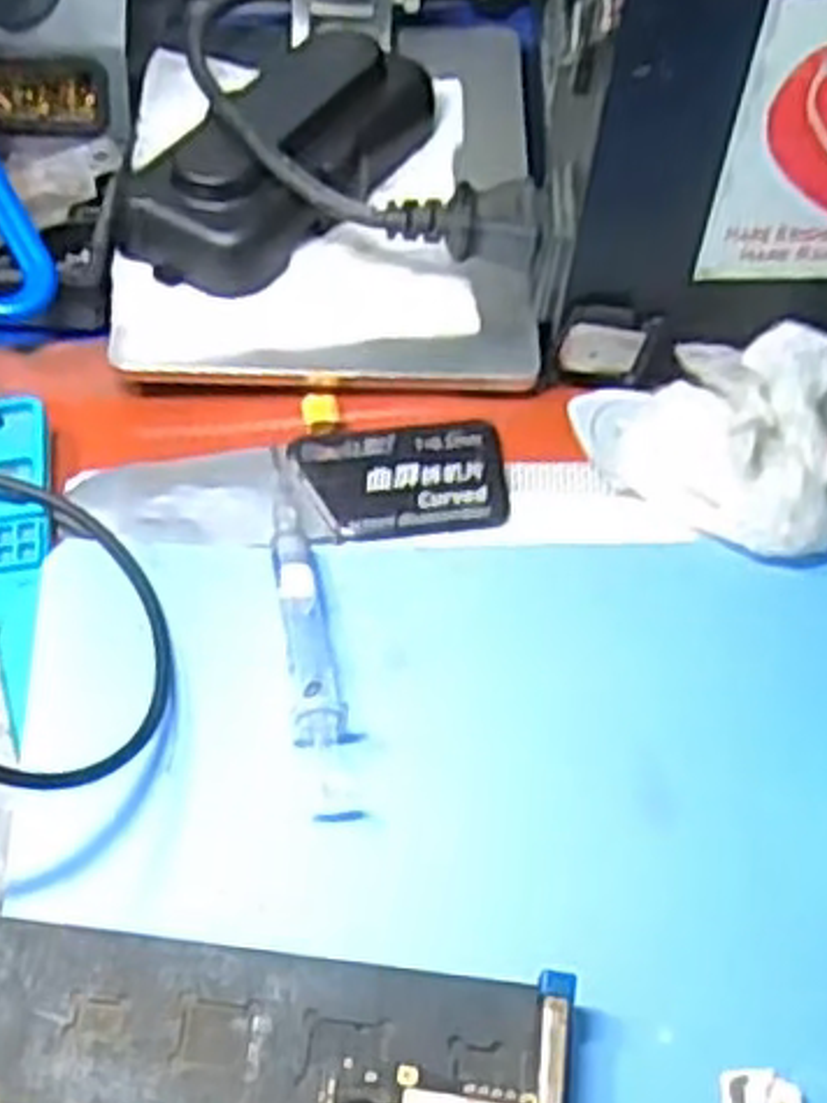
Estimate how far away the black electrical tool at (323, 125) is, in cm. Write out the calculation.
Edges: (153, 273), (400, 54)
True size across the view ≈ 9.7 cm
Apparent size = √((400 - 153)² + (273 - 54)²) = 330 px
Focal length ≈ 1330 px
Distance = focal length · true size / apparent size = 1330 · 9.7 / 330 = 39.1 cm
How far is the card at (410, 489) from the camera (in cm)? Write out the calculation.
Edges: (297, 480), (505, 464)
True size across the view ≈ 5.6 cm
Apparent size = √((505 - 297)² + (480 - 464)²) = 209 px
Distance = focal length · true size / apparent size = 1330 · 5.6 / 209 = 35.6 cm
